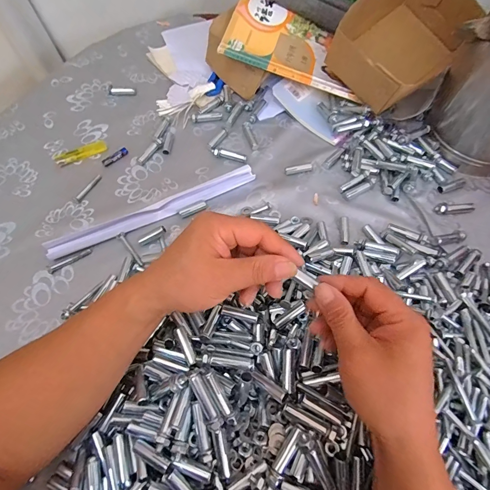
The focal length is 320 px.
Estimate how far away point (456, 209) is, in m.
0.438
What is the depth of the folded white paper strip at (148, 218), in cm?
44.6
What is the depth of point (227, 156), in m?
0.486
